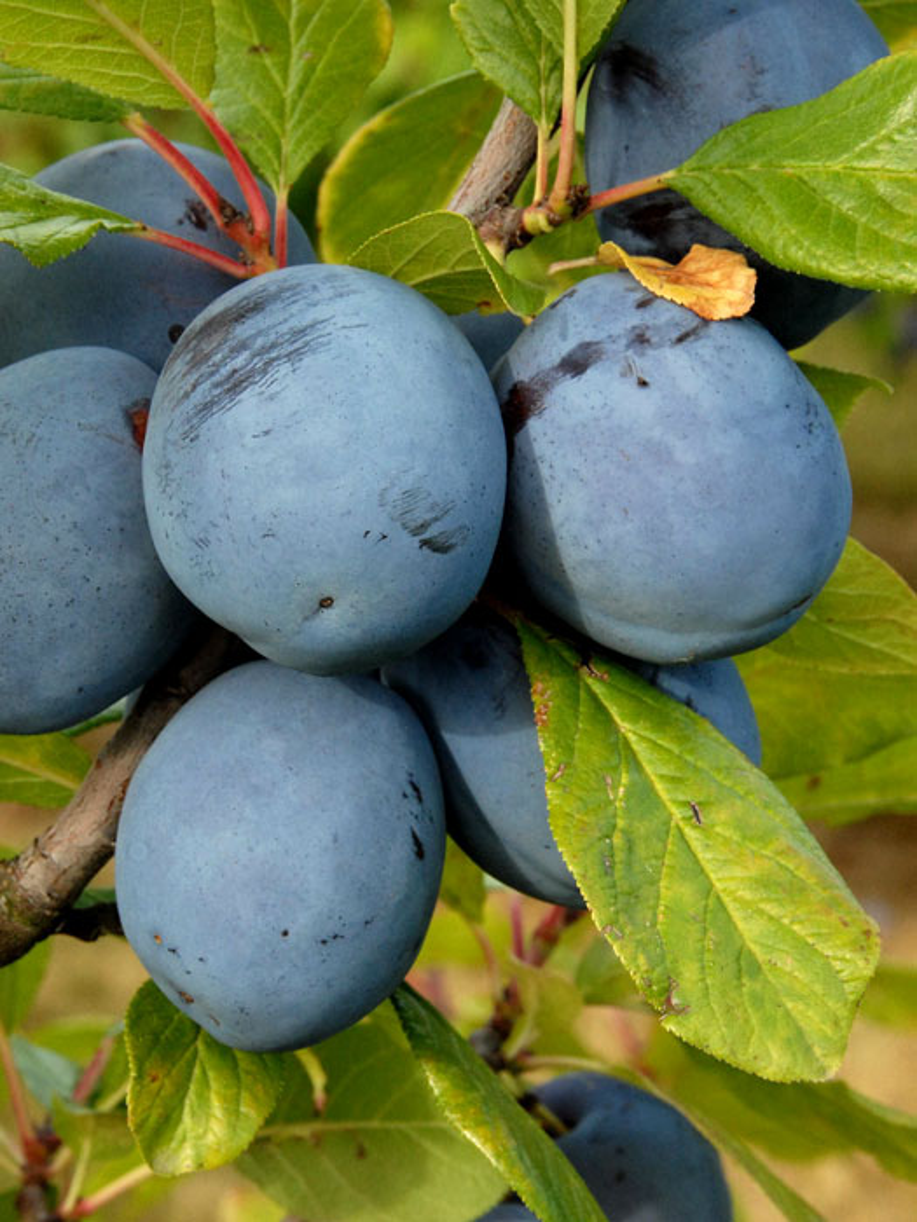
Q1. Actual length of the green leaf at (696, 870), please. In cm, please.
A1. It's 6.1 cm long.

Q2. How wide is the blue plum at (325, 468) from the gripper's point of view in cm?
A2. About 3.8 cm.

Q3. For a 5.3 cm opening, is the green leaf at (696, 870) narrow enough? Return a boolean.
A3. True

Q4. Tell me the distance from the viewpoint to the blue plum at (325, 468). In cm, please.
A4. It's 20.9 cm away.

